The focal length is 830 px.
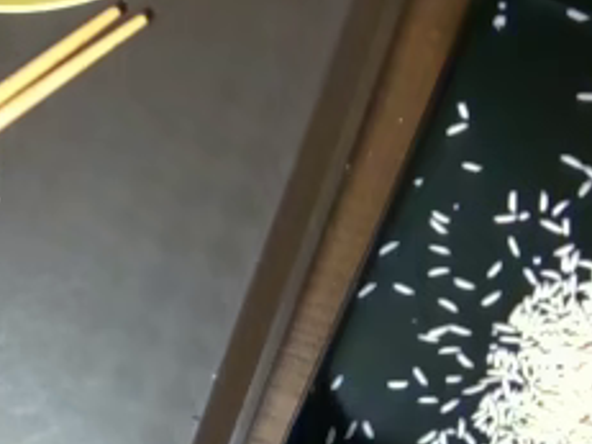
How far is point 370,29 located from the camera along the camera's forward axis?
0.912ft

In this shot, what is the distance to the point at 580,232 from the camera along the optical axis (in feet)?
0.948

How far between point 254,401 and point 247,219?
6.0 centimetres

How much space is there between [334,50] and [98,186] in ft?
0.294

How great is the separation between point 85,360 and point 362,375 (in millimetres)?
94

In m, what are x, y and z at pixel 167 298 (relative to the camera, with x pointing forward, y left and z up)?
(0.285, 0.044, -0.026)

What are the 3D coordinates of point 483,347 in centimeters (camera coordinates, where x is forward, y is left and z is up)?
(29.1, -5.7, -4.0)

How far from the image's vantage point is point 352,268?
287 mm

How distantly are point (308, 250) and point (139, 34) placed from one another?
0.091 m

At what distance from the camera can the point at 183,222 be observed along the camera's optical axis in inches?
11.15

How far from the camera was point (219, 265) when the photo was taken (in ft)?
0.934

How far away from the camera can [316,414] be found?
29.1 cm

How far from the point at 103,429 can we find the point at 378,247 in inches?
4.44

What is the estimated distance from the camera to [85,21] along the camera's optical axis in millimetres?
277

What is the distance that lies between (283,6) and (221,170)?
0.187 ft

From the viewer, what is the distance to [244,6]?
0.279 m

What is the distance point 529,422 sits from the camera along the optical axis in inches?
11.50

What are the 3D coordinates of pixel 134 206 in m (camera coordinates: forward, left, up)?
(0.282, 0.055, 0.005)
